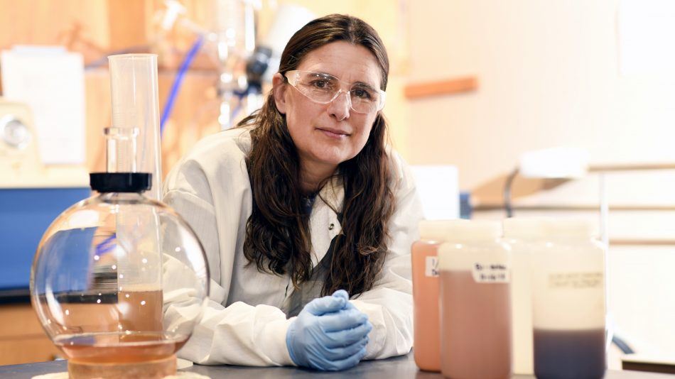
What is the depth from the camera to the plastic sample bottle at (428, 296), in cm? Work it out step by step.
Edge pixels: (432, 220), (422, 370)
True span across the view ≈ 19.6 cm
Span in the image = √((432 - 422)² + (370 - 220)²) = 150 px
Focal length ≈ 770 px
Distance = focal length · true span / span in the image = 770 · 19.6 / 150 = 100.6 cm
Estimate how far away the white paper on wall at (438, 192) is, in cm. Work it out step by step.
Edge pixels: (435, 165), (435, 219)
True span across the view ≈ 21.3 cm
Span in the image = 219 - 165 = 54 px
Distance = focal length · true span / span in the image = 770 · 21.3 / 54 = 303.7 cm
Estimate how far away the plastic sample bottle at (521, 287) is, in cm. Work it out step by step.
Edge pixels: (523, 217), (523, 374)
True span across the view ≈ 18.7 cm
Span in the image = 374 - 217 = 157 px
Distance = focal length · true span / span in the image = 770 · 18.7 / 157 = 91.7 cm
